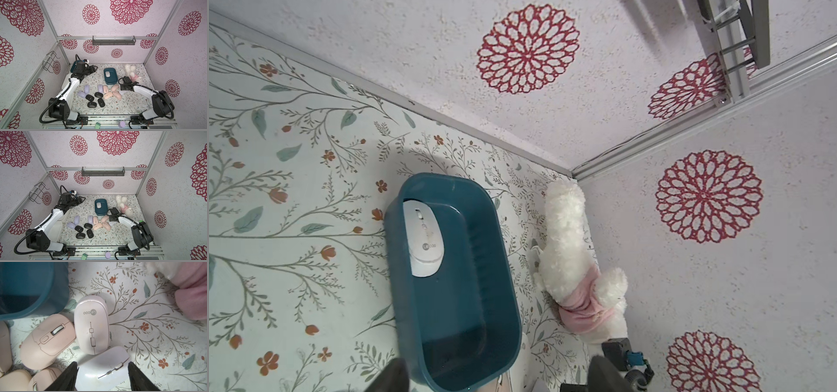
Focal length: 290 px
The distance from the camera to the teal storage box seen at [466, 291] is 414 mm.
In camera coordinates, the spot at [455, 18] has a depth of 404 mm.
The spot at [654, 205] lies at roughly 791 mm from the camera.
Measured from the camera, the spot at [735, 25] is 461 mm away.
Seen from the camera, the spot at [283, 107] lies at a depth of 320 mm.
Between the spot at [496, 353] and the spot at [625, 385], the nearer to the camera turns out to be the spot at [625, 385].
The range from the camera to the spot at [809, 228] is 596 mm.
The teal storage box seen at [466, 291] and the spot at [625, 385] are 364 mm apart.
